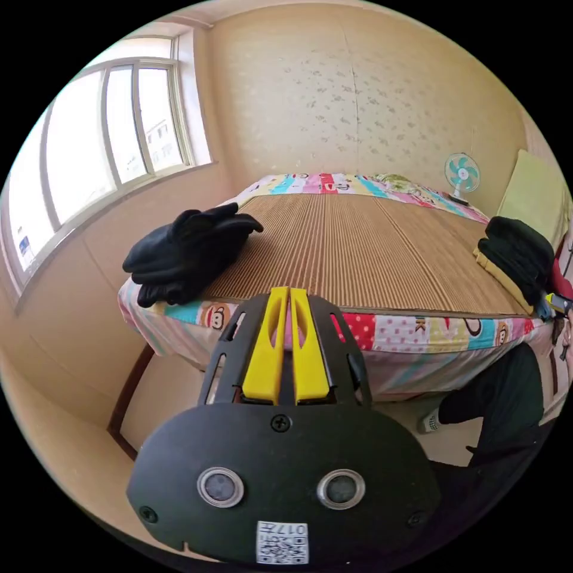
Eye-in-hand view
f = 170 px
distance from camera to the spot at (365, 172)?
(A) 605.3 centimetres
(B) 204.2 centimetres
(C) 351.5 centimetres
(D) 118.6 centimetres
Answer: (D)
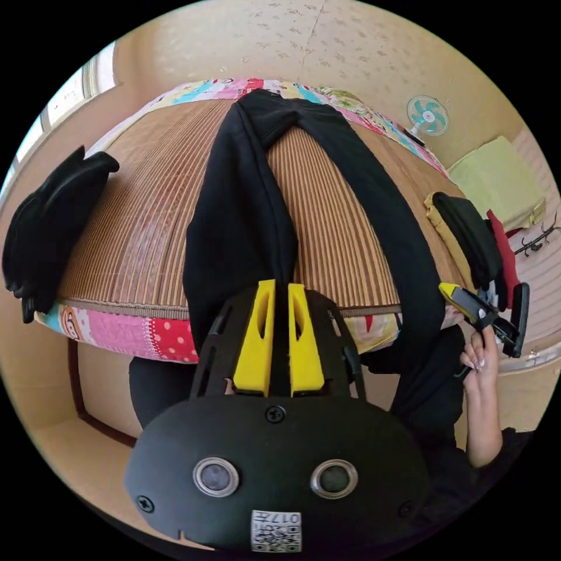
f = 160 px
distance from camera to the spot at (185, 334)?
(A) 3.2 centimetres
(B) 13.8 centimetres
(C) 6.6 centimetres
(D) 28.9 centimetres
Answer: (B)
